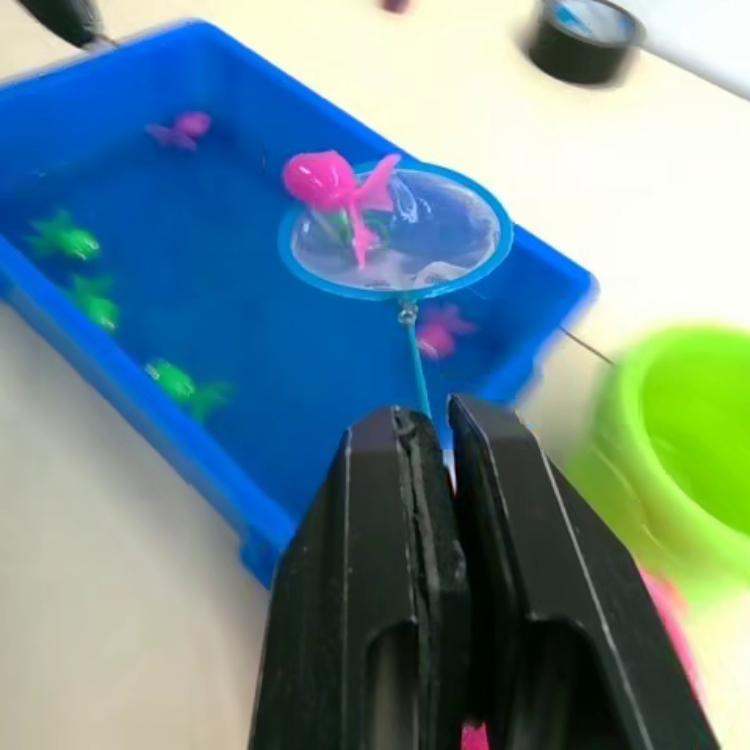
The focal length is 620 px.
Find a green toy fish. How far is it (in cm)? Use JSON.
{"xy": [88, 292], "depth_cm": 30.6}
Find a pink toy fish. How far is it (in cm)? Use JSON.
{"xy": [190, 127], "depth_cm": 38.2}
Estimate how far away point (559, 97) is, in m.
0.526
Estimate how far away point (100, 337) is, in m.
0.234
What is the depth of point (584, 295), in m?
0.280
